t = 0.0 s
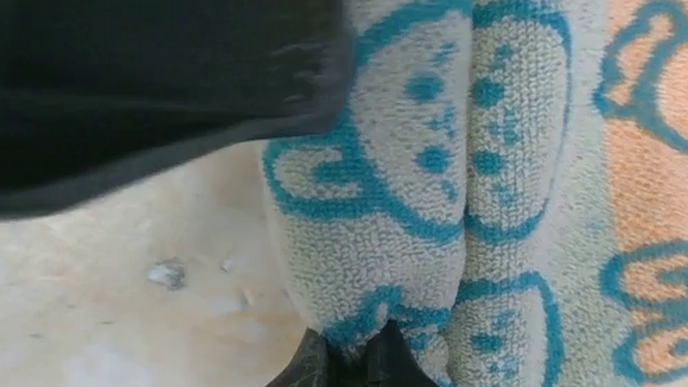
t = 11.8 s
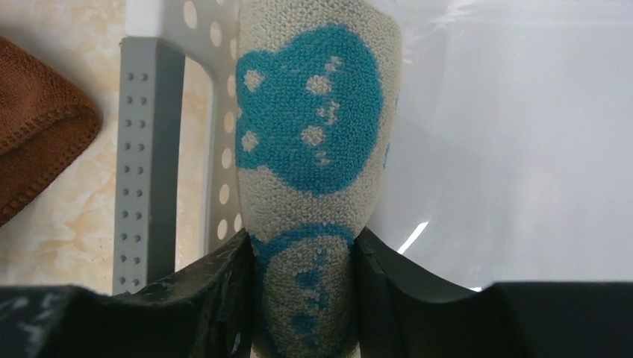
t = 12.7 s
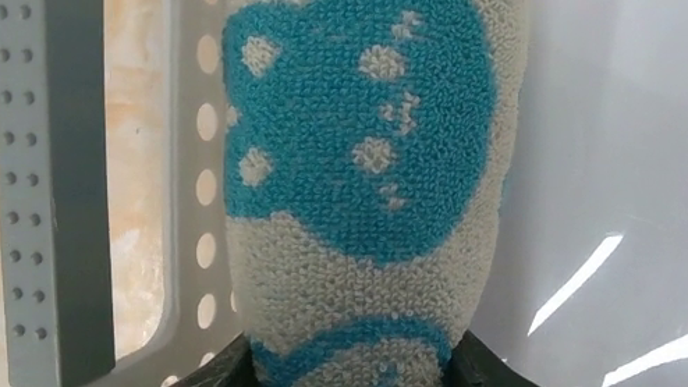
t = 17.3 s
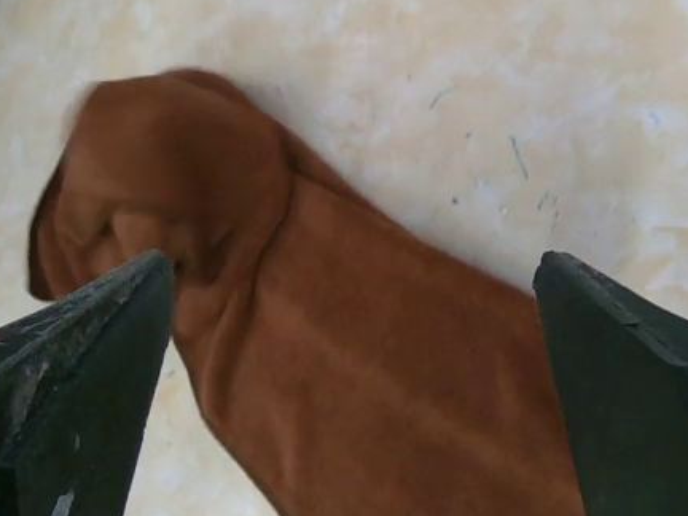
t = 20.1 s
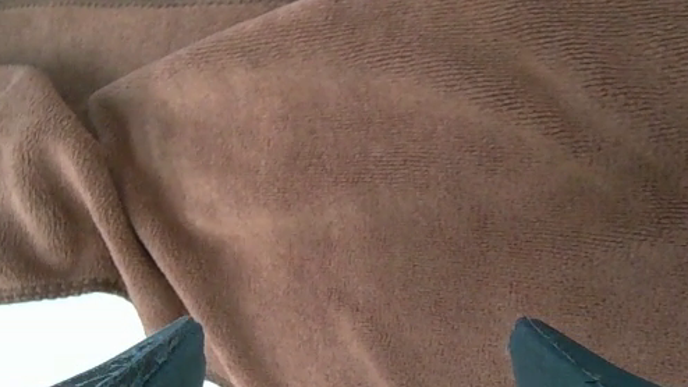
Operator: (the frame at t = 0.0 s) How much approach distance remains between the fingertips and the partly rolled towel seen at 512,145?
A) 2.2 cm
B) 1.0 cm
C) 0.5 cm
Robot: A
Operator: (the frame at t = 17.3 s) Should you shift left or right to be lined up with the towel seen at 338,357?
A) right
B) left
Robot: B
